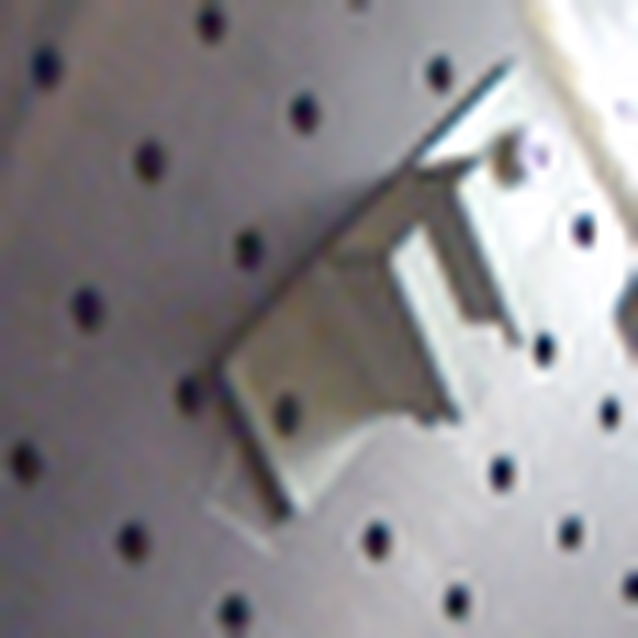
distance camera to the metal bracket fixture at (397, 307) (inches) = 8.8
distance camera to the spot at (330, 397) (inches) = 9.4
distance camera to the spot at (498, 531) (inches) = 10.4
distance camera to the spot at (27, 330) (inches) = 8.3
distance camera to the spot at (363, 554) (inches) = 9.8
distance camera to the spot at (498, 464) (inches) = 10.8
